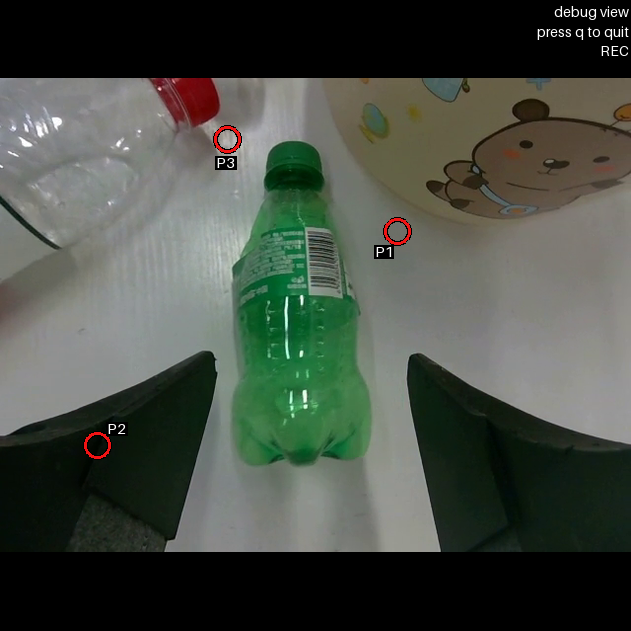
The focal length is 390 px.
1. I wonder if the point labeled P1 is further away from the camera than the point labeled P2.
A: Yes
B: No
A
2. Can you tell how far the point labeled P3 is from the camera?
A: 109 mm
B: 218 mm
B
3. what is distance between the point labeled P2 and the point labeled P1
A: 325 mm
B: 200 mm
B
